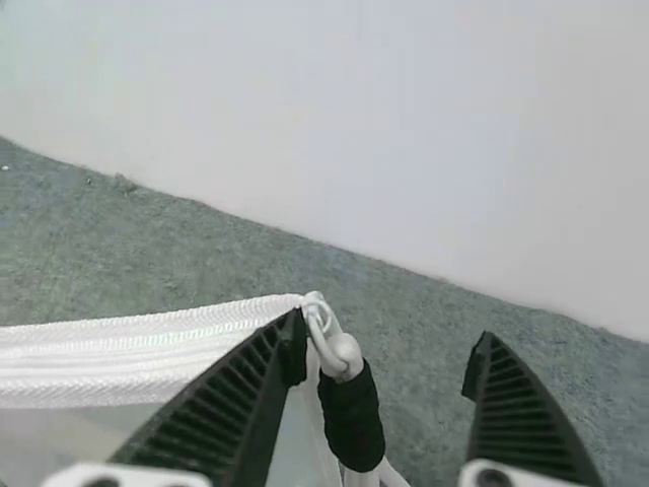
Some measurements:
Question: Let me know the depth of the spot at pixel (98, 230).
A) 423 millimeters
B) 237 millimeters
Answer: A)

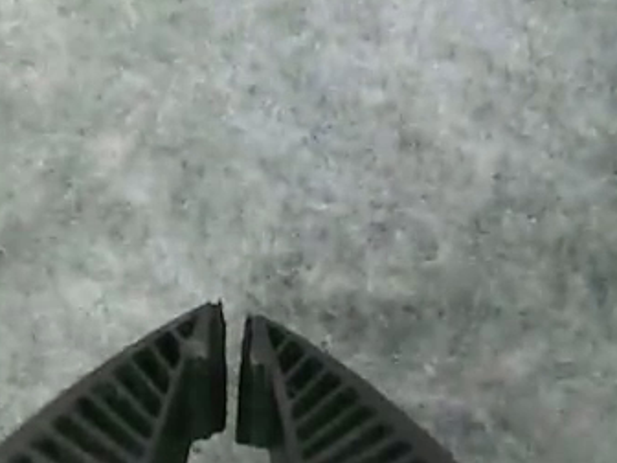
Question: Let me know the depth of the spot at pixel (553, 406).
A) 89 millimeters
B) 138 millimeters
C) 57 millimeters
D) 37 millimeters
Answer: B)

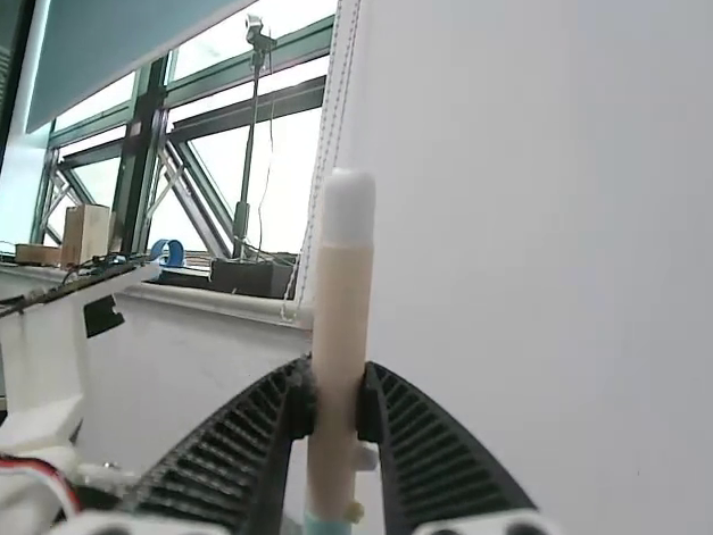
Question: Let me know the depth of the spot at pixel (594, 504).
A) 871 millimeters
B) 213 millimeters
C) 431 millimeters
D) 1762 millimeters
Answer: C)

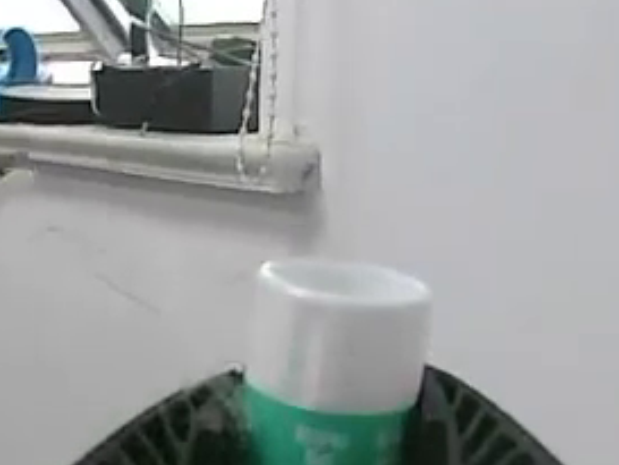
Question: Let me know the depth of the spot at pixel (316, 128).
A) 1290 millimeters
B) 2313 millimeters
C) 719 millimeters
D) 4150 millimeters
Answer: C)

